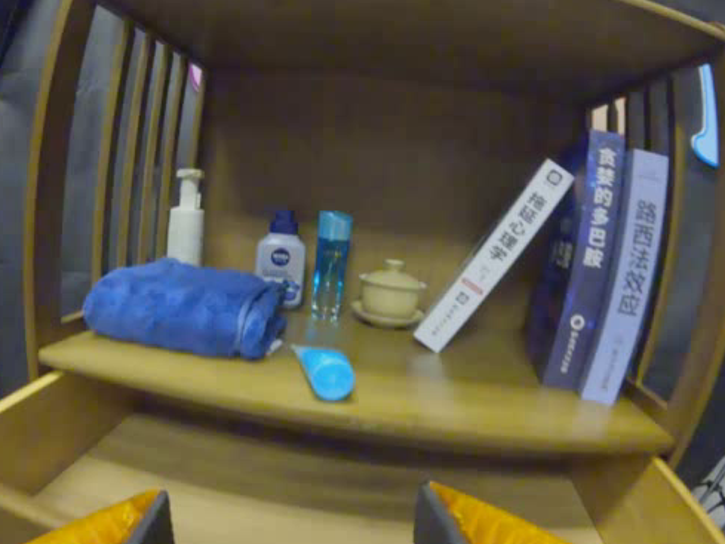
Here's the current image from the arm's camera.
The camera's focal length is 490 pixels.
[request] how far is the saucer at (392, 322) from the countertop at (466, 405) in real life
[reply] 208mm
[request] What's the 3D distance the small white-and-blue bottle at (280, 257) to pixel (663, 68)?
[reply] 507mm
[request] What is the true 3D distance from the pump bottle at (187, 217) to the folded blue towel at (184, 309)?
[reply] 215mm
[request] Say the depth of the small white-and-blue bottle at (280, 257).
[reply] 579mm
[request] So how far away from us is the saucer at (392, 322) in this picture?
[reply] 551mm
